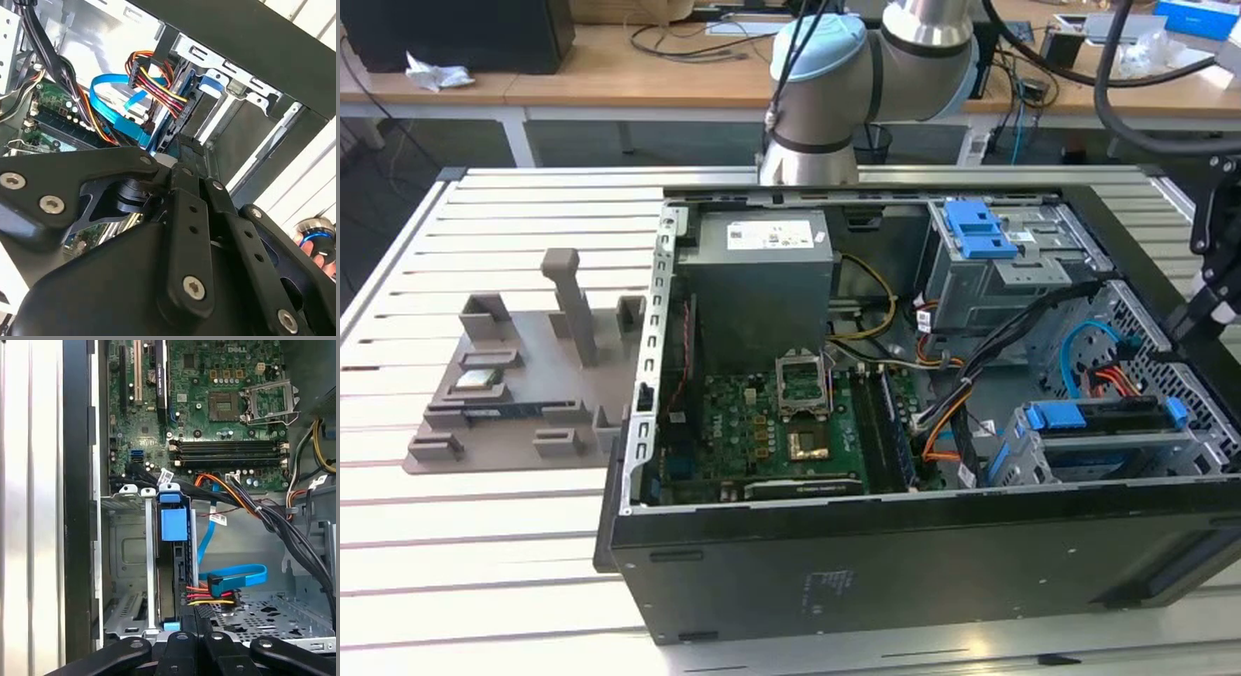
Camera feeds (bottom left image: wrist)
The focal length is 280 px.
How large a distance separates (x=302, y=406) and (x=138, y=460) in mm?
224

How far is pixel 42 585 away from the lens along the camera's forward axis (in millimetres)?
381

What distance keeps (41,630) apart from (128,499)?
0.246 meters

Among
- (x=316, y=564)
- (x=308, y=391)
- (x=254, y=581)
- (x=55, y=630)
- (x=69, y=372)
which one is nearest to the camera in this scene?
(x=254, y=581)

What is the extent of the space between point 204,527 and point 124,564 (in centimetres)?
12.1

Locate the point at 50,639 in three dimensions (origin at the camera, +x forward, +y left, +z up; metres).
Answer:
(0.376, 0.159, -0.178)

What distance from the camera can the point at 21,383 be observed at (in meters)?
0.405

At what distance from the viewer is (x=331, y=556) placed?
229 mm

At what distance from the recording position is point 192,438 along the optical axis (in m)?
0.380

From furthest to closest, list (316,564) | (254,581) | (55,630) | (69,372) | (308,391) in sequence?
(55,630), (308,391), (316,564), (69,372), (254,581)

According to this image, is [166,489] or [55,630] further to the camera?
[55,630]

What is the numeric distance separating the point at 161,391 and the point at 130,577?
23.8cm

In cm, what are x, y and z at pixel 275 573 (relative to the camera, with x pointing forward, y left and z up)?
(38.3, -15.1, -9.2)

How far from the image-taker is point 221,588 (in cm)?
18.4

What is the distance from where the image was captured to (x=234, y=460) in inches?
13.60

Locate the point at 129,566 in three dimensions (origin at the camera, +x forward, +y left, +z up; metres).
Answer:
(0.379, 0.052, -0.080)

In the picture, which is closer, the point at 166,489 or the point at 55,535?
the point at 166,489

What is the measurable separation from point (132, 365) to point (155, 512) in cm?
24.8

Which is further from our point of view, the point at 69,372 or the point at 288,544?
the point at 288,544

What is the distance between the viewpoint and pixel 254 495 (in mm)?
381

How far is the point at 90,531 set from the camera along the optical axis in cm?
21.5

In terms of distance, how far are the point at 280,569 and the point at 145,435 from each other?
0.264 metres

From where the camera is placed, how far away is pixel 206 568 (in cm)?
38.4
